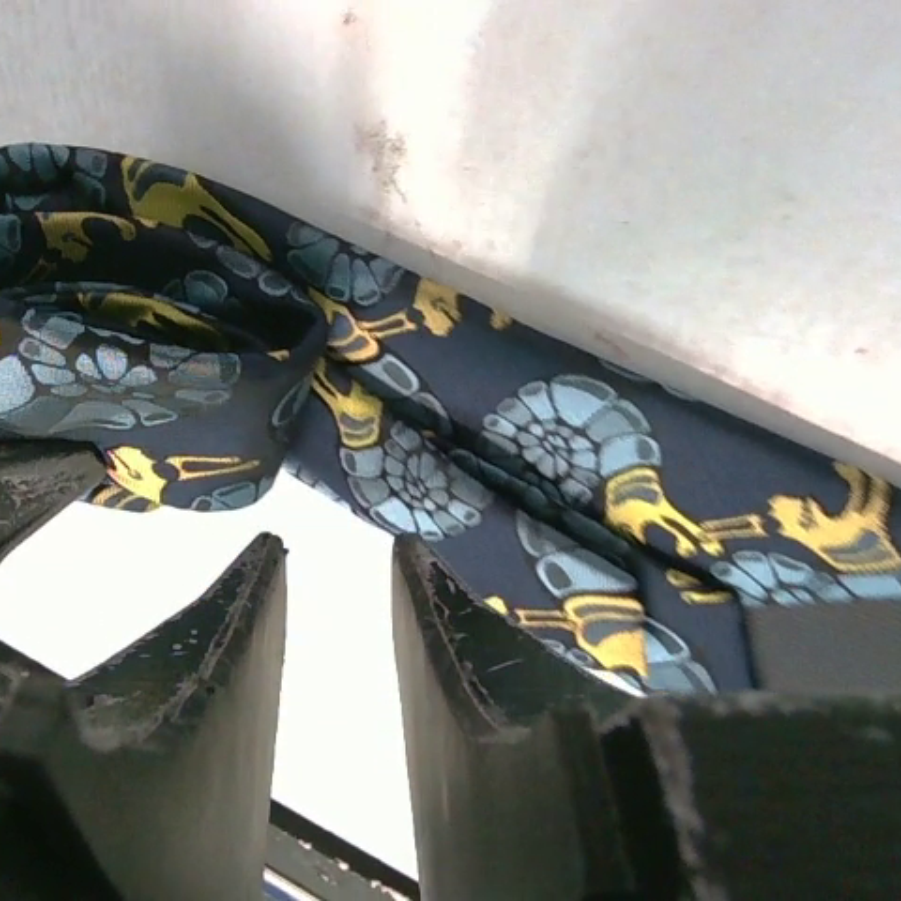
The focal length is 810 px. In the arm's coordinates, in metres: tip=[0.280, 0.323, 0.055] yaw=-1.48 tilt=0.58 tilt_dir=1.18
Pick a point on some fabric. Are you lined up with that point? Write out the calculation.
Fabric: pixel (107, 308)
Where the gripper would land: (416, 453)
Error right in the image ~ -0.049 m
Error up in the image ~ 0.037 m
Image right, in the arm's axes = (cos(yaw), sin(yaw)) = (cos(-1.48), sin(-1.48)) = (0.091, -0.996)
Image up, in the arm's axes = (-sin(yaw), cos(yaw)) = (0.996, 0.091)
Move = error right * image right + error up * image up = -0.049 * (0.091, -0.996) + 0.037 * (0.996, 0.091) = (0.032, 0.052) m
Target = tip + move = (0.280, 0.323) + (0.032, 0.052) = (0.312, 0.375) m
Distance to move = sqrt(0.032**2 + 0.052**2) = 0.061 m
Lined up (within 0.02 m)? 0.061 >= 0.02, so no
